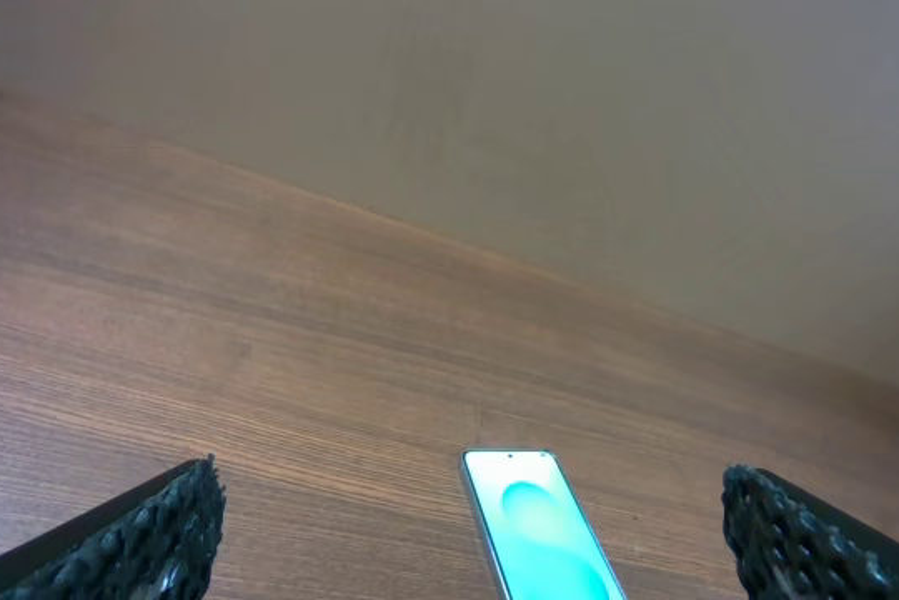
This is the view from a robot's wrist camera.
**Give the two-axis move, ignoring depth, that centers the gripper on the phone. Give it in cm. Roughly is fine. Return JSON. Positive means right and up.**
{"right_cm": 4, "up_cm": -18}

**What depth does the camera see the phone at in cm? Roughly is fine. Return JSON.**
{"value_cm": 30}

